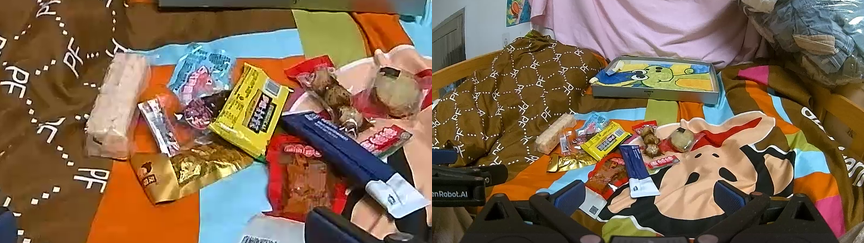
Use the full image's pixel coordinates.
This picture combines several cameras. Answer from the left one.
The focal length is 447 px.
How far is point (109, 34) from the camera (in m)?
0.48
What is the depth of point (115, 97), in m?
0.38
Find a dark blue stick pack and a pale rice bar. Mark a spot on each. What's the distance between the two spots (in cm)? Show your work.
Dark blue stick pack: at (347, 155), depth ≈ 34.7 cm
Pale rice bar: at (117, 104), depth ≈ 37.4 cm
Gap across the image ≈ 19.6 cm
Depth gap = 37.4 − 34.7 = 2.7 cm
Distance = √(gap across the image² + depth gap²) = √(19.6² + 2.7²) = 19.8 cm
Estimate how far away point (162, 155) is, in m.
0.36
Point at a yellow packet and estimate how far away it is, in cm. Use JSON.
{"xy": [252, 110], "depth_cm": 39.4}
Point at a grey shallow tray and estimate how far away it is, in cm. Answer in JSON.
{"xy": [288, 0], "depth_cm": 50.3}
